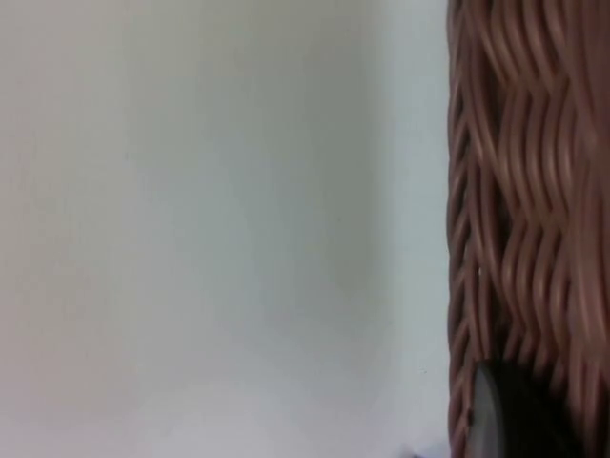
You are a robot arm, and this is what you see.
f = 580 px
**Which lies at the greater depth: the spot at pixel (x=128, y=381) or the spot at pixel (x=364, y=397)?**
The spot at pixel (x=364, y=397).

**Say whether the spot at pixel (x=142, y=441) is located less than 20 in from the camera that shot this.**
Yep.

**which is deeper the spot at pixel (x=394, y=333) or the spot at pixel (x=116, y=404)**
The spot at pixel (x=394, y=333).

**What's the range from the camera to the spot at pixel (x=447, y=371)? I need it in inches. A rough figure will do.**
14 in.

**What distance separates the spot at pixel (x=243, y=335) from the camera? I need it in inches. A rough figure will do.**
11 in.

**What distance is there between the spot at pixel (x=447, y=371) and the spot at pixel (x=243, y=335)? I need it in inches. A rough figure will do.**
6 in.

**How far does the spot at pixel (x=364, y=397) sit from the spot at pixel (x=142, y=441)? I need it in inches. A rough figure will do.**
5 in.

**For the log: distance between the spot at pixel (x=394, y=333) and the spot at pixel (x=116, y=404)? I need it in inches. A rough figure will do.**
6 in.

